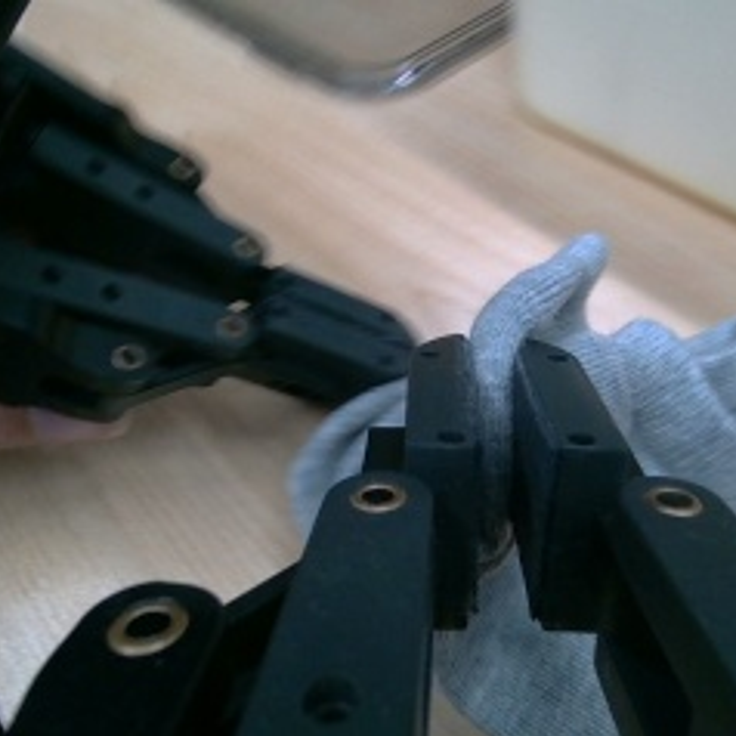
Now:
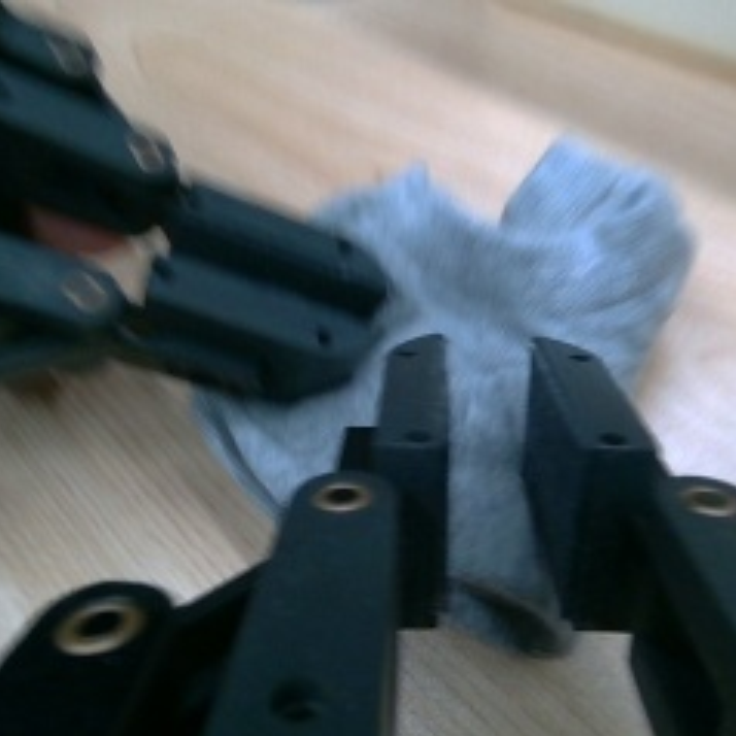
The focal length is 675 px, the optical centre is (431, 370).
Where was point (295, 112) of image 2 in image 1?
[341, 223]
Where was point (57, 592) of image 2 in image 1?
hidden
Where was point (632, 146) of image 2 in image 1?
[656, 285]
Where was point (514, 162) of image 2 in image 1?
hidden
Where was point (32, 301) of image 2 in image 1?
moved
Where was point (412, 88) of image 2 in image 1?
[452, 206]
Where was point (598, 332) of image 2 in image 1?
hidden
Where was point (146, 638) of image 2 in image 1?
on the gripper
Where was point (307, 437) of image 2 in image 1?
hidden
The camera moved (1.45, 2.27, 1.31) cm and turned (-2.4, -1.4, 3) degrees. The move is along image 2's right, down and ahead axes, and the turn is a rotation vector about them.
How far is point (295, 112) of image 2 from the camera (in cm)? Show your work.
In image 1: (341, 223)
Lens distortion: small
With the camera's turn undone = (341, 223) rotated by (2.4, 1.4, -3) degrees = (349, 198)
Parallax in y = 198 - 112 = 86 px
Pixels from centre = 198 - 370 = -172 px
Depth = (focal length * move down - pixels from centre * move ahead) / parallax = (675 * 2.27 - (-172) * 1.31) / 86 = (1532.25 - (-225.32)) / 86 = 1757.57 / 86 = 20.4 cm
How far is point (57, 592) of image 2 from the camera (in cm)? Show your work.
In image 1: hidden, so can't triangulate
Estimated depth ≈ 12.7 cm
